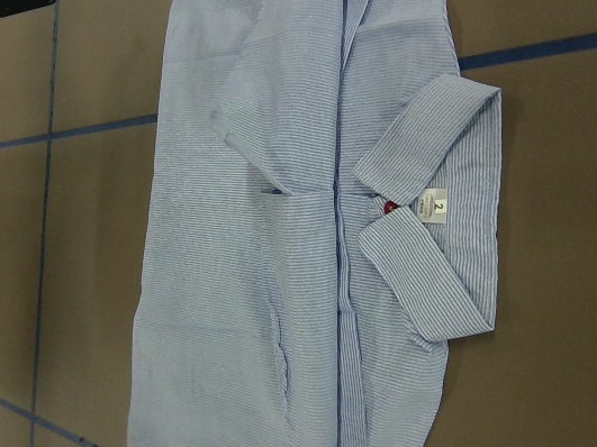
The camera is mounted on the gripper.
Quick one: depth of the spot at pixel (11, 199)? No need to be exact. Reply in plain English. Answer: 0.80 m.
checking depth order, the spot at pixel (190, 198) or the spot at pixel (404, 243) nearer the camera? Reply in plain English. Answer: The spot at pixel (404, 243), it seems.
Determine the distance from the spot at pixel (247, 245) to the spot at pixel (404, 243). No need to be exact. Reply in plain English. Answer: Just about 0.16 m.
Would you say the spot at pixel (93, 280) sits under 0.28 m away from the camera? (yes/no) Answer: No
